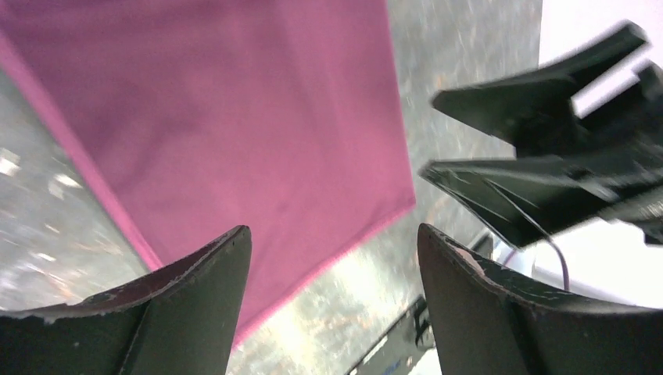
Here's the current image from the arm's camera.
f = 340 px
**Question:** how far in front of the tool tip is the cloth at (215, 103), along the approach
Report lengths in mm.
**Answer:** About 97 mm along the axis.

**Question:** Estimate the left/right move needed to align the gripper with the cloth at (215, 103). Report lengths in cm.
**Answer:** Probably 7.4 cm to the left.

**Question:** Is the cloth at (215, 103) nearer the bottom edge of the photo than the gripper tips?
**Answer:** No.

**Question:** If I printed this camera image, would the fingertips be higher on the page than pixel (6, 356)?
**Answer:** Yes.

